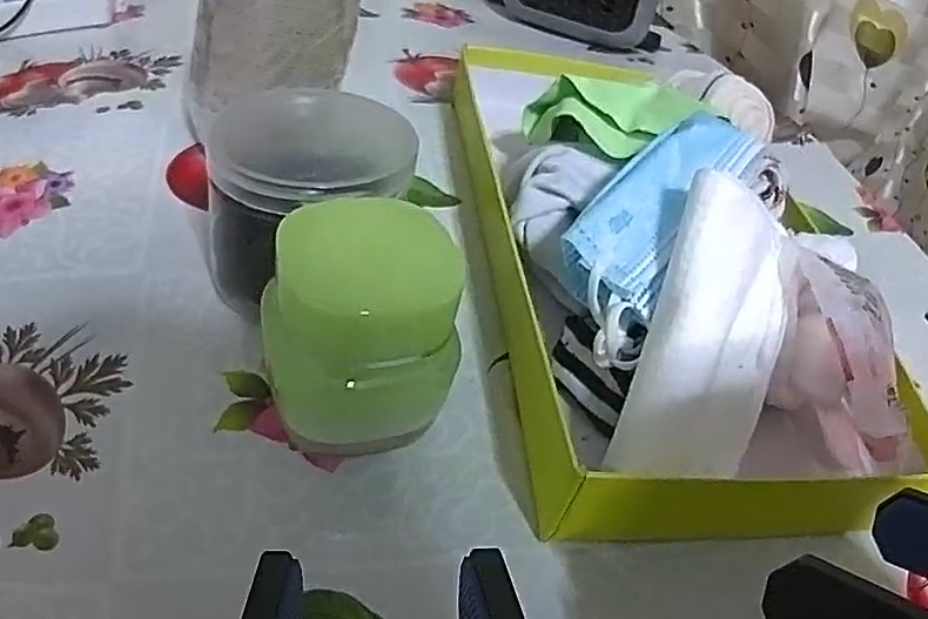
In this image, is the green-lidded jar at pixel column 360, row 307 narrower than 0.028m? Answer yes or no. No
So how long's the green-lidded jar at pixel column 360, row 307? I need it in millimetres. 73mm
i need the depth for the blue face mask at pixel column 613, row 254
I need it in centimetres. 20.8cm
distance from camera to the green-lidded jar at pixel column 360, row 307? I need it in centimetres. 17.3cm
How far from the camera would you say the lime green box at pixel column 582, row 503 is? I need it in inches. 7.4in
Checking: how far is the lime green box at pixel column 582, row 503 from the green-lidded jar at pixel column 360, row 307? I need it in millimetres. 79mm
